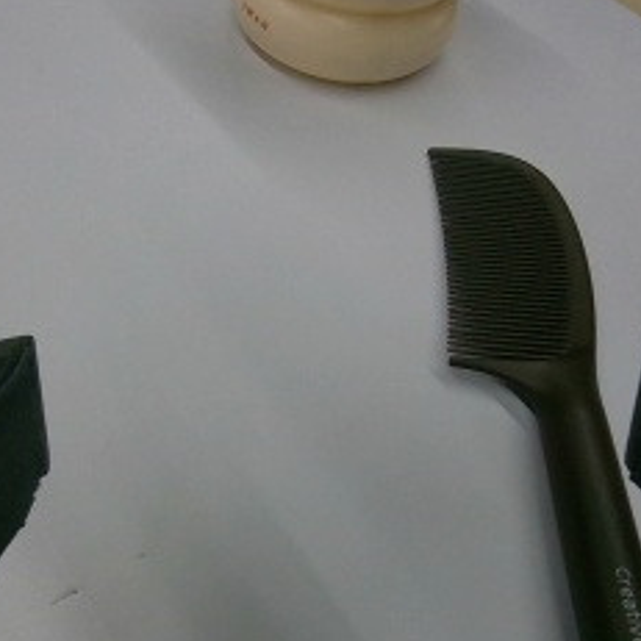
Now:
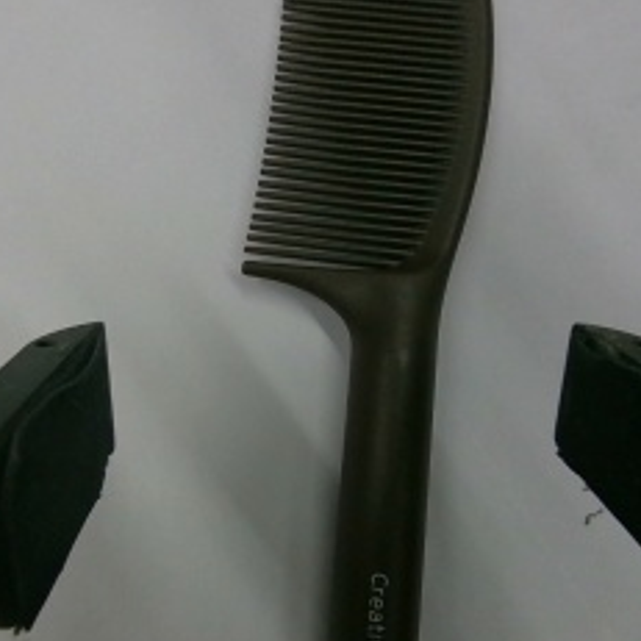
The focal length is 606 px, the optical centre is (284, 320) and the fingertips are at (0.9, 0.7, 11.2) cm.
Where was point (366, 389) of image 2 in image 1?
[558, 441]
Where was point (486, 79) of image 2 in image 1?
[579, 244]
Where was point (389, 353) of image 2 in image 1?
[570, 411]
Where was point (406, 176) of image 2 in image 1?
[545, 295]
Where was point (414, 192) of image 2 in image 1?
[553, 306]
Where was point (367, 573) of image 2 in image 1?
[609, 567]
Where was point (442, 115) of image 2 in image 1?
[557, 255]
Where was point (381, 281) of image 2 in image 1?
[549, 364]
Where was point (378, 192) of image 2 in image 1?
[529, 309]
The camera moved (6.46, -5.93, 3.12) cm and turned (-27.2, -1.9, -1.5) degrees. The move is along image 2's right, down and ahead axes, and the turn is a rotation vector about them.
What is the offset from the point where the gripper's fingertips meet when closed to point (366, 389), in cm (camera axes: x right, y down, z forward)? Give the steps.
Same point in image 1: (558, 441)
Lens distortion: small
With the camera's turn undone = (558, 441) rotated by (27.2, 1.9, 1.5) degrees = (588, 155)
Parallax in y = 155 − 389 = -234 px
Pixels from centre = 155 − 320 = -165 px
Depth = (focal length × move down − pixels from centre × move ahead) ÷ parallax = (606 × (-5.93) − (-165) × 3.12) ÷ (-234) = (-3593.58 − (-514.8)) ÷ (-234) = -3078.78 ÷ (-234) = 13.2 cm
Right of the camera = (x − centre x) × depth ÷ focal length = (366 − 284) × 13.2 ÷ 606 = 1.8 cm
Down from the camera = (y − centre y) × depth ÷ focal length = (389 − 320) × 13.2 ÷ 606 = 1.5 cm
Offset = (right, down, depth) − fingertips = (1.8, 1.5, 13.2) − (0.9, 0.7, 11.2) = (0.9, 0.8, 2.0) cm
Between the fingers? no
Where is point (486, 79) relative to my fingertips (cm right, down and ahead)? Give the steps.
Same point in image 1: (579, 244)
Lens distortion: small
With the camera's turn undone = (579, 244) rotated by (27.2, 1.9, 1.5) degrees = (674, -88)
Parallax in x = 674 − 486 = 188 px
Pixels from centre = 674 − 284 = 390 px
Depth = (focal length × move right − pixels from centre × move ahead) ÷ parallax = (606 × 6.46 − 390 × 3.12) ÷ 188 = (3914.76 − 1216.8) ÷ 188 = 2697.96 ÷ 188 = 14.4 cm
Right of the camera = (x − centre x) × depth ÷ focal length = (486 − 284) × 14.4 ÷ 606 = 4.8 cm
Down from the camera = (y − centre y) × depth ÷ focal length = (79 − 320) × 14.4 ÷ 606 = -5.7 cm
Offset = (right, down, depth) − fingertips = (4.8, -5.7, 14.4) − (0.9, 0.7, 11.2) = (3.9, -6.4, 3.2) cm
Between the fingers? no
